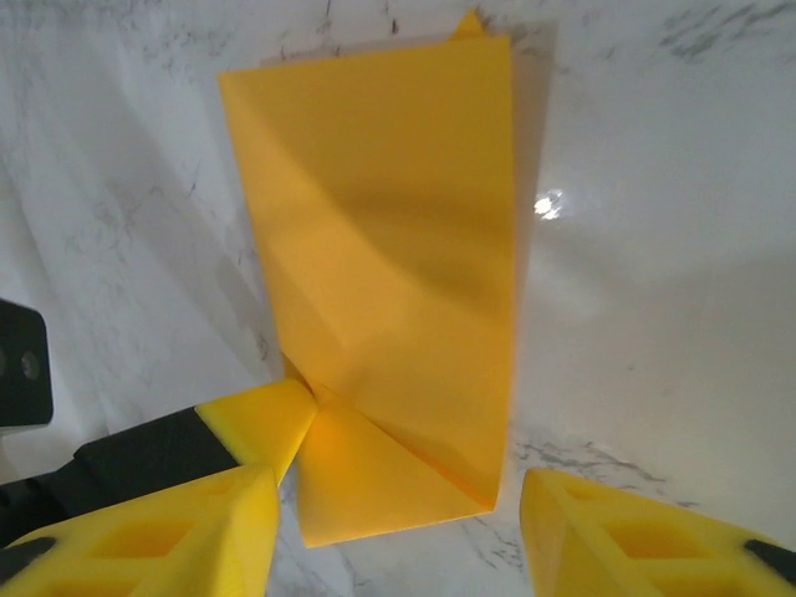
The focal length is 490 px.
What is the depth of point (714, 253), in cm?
7.3
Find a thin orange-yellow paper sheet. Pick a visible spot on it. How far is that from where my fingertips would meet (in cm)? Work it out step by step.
Where the fingertips would meet: at (400, 491), depth ≈ 9.3 cm
Thin orange-yellow paper sheet: at (374, 156), depth ≈ 11.1 cm
Forward = object depth − fingertip depth = 11.1 − 9.3 = 1.8 cm
Right of the fingertips ≈ -0.6 cm
Down from the fingertips ≈ -6.9 cm
Straight-line distance = √(forward² + right² + down²) = √(1.8² + (-0.6)² + (-6.9)²) = 7.2 cm
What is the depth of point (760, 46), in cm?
6.3
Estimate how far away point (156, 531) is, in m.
0.07
